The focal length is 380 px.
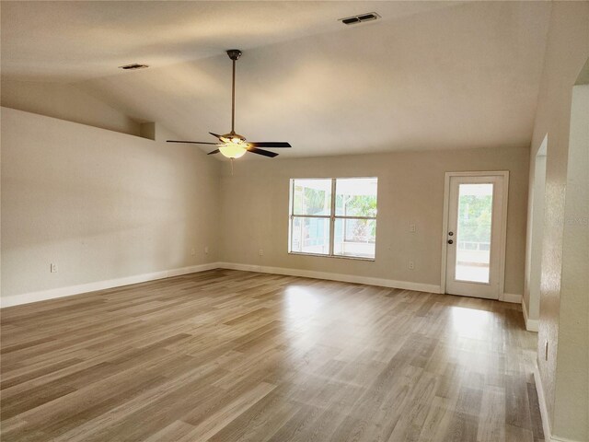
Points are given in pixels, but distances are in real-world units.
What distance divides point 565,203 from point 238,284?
18.2 feet

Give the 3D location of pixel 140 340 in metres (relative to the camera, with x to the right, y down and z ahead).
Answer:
(-1.58, 1.22, 3.90)

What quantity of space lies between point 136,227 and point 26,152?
2096mm

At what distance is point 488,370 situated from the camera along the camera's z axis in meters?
3.35

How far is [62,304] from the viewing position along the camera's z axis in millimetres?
5215

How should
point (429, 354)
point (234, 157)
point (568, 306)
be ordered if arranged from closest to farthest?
point (568, 306)
point (429, 354)
point (234, 157)

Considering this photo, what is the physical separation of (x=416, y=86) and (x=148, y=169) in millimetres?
4814

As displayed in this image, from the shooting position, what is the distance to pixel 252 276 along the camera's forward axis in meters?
7.66

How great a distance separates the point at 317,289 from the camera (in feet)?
21.5

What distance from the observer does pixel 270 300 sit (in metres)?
5.68

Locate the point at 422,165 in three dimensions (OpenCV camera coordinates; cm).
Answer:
(220, -95, 653)

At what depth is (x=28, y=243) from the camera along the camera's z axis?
5.25 metres

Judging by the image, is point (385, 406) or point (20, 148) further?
point (20, 148)

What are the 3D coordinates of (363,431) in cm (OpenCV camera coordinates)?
(43, 130, 236)

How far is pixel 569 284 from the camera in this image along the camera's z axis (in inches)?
79.9

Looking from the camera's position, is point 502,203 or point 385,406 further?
point 502,203

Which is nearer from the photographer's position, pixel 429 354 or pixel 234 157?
pixel 429 354

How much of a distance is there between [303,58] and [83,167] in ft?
12.5

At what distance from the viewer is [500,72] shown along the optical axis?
4.23m

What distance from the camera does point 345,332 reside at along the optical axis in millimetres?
4273

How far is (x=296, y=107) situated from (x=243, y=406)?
4.35 metres

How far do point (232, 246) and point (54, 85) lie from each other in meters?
4.46

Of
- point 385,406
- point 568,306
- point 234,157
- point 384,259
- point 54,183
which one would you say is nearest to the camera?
point 568,306
